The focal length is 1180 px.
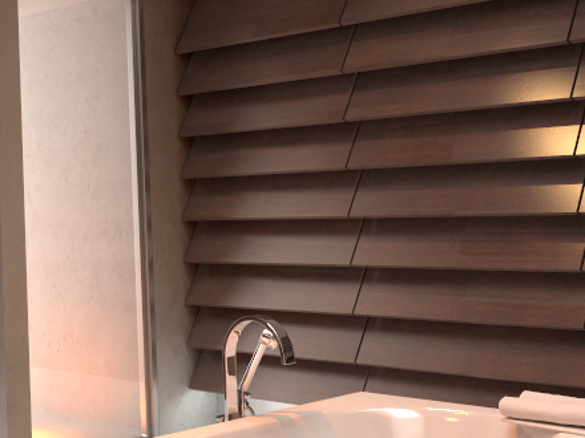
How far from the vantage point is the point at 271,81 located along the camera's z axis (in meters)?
4.90

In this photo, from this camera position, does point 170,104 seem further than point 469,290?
Yes

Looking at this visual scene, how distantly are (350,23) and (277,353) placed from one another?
4.58ft

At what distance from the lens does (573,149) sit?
398cm

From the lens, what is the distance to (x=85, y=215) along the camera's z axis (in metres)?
4.96

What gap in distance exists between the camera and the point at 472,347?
4.34m

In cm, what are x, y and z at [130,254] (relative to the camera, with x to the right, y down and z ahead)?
(-71, 15, 514)

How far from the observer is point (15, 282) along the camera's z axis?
13.4 ft

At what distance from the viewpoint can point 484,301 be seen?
14.0 feet

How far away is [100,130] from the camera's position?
5023mm

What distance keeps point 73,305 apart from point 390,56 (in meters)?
1.67

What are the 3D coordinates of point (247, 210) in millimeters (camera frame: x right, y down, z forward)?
(-191, -38, 5043)

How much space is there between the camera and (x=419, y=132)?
4.47m

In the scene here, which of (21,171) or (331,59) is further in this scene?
(331,59)

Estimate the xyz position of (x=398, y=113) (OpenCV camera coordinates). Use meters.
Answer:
(0.39, -0.40, 4.45)

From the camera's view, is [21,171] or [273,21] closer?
[21,171]

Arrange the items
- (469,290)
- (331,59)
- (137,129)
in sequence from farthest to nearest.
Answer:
(137,129) > (331,59) > (469,290)

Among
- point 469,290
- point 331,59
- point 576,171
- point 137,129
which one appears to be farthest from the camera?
point 137,129

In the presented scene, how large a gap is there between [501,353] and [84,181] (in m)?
1.87

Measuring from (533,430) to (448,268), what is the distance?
1.53m

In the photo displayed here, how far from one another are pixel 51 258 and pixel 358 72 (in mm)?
1470

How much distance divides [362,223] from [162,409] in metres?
1.29

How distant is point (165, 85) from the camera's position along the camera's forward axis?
5.26m
